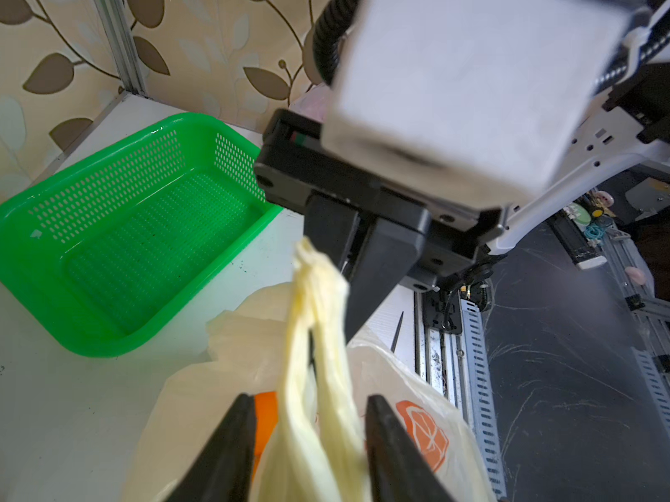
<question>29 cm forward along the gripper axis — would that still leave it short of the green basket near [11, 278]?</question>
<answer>no</answer>
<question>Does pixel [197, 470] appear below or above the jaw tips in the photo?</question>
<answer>below</answer>
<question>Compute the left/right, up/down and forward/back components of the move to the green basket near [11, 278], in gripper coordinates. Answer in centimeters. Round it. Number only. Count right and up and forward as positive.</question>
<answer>-36, -9, 22</answer>
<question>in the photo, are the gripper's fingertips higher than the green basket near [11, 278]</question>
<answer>no</answer>
